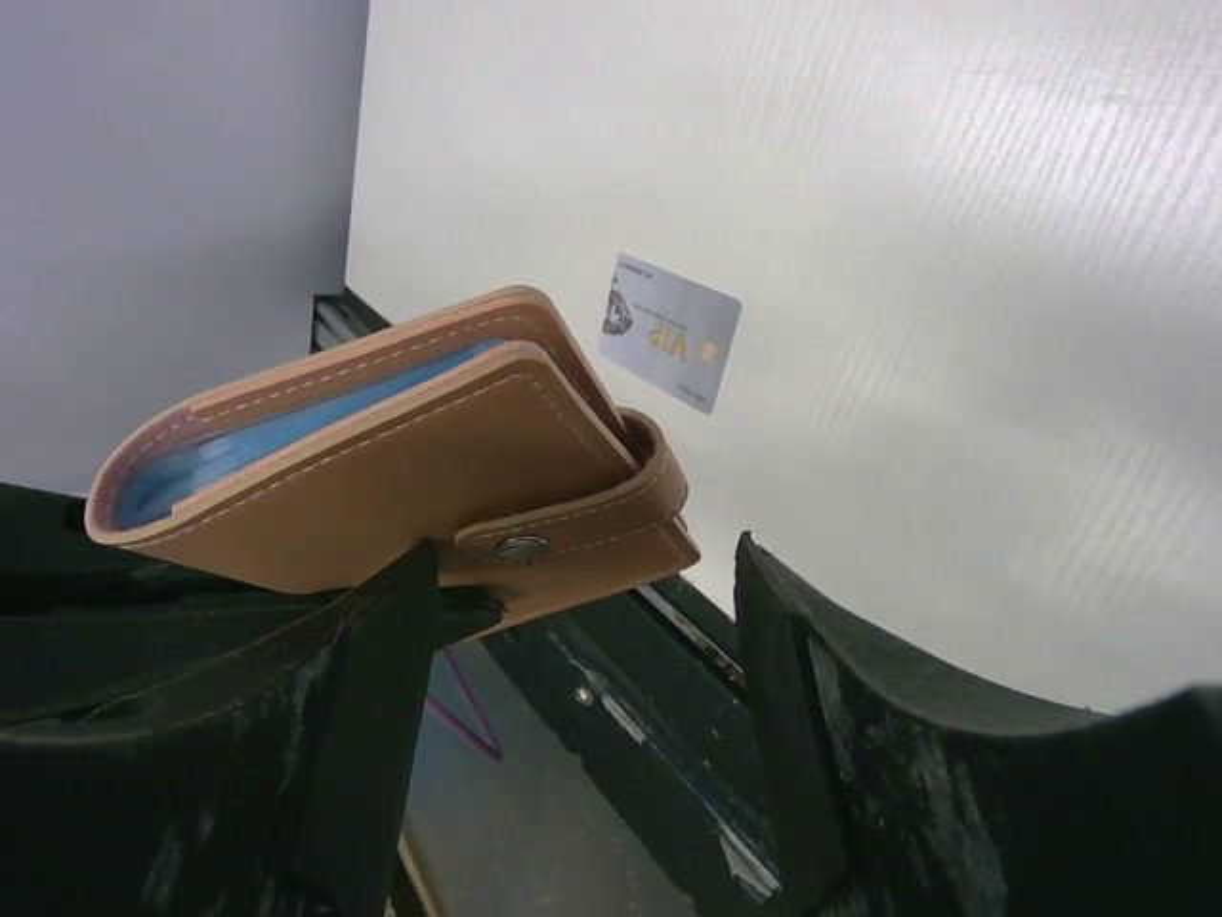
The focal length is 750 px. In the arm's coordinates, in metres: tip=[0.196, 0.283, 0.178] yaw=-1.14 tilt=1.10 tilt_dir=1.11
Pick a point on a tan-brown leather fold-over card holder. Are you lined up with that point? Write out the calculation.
Tan-brown leather fold-over card holder: at (461, 428)
Spot straight below the gripper: (613, 556)
Error right in the image ≈ 0.021 m (measured parallel to the ground, though from here the point appears left of the landing spot)
Error up in the image ≈ 0.029 m
Image right, in the arm's axes = (cos(yaw), sin(yaw)) = (cos(-1.14), sin(-1.14)) = (0.418, -0.909)
Image up, in the arm's axes = (-sin(yaw), cos(yaw)) = (0.909, 0.418)
Move = error right × image right + error up × image up = 0.021 × (0.418, -0.909) + 0.029 × (0.909, 0.418) = (0.035, -0.007) m
Target = tip + move = (0.196, 0.283) + (0.035, -0.007) = (0.231, 0.276) m
Distance to move = √(0.035² + (-0.007)²) = 0.036 m
Lined up (within 0.02 m)? 0.036 ≥ 0.02, so no
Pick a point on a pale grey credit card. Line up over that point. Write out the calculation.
Pale grey credit card: at (669, 325)
Spot straight below the gripper: (613, 556)
Error right in the image ≈ -0.144 m (measured parallel to the ground, though from here the point appears right of the landing spot)
Error up in the image ≈ 0.062 m
Image right, in the arm's axes = (cos(yaw), sin(yaw)) = (cos(-1.14), sin(-1.14)) = (0.418, -0.909)
Image up, in the arm's axes = (-sin(yaw), cos(yaw)) = (0.909, 0.418)
Move = error right × image right + error up × image up = -0.144 × (0.418, -0.909) + 0.062 × (0.909, 0.418) = (-0.004, 0.157) m
Target = tip + move = (0.196, 0.283) + (-0.004, 0.157) = (0.192, 0.440) m
Distance to move = √((-0.004)² + 0.157²) = 0.157 m
Lined up to begin with (within 0.02 m)? 0.157 ≥ 0.02, so no
